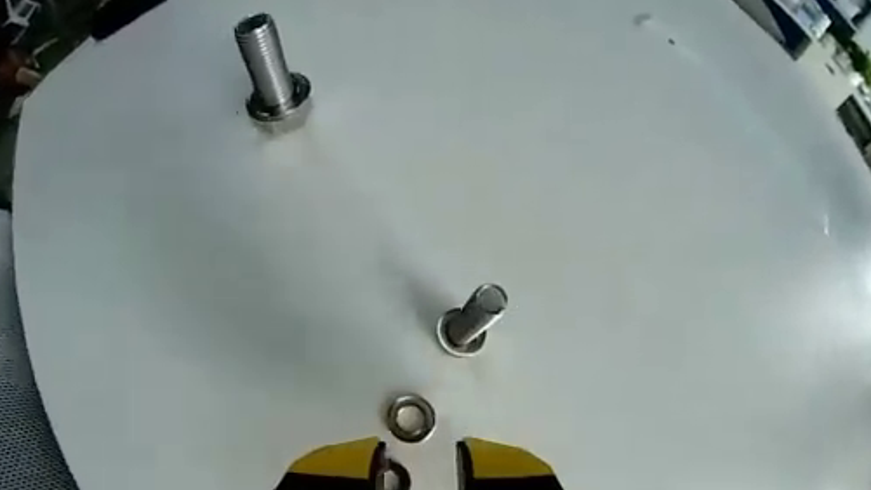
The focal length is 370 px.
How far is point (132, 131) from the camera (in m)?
0.18
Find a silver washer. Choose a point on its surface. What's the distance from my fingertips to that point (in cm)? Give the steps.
Where the fingertips would meet: at (436, 430), depth ≈ 12.8 cm
Silver washer: at (409, 400), depth ≈ 13.5 cm
Ahead = object depth − fingertip depth = 13.5 − 12.8 = 0.7 cm
Right of the fingertips ≈ -1.0 cm
Down from the fingertips ≈ -1.0 cm
Distance = √(ahead² + right² + down²) = √(0.7² + (-1.0)² + (-1.0)²) = 1.6 cm
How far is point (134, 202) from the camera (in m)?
0.16
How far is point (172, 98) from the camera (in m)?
0.19
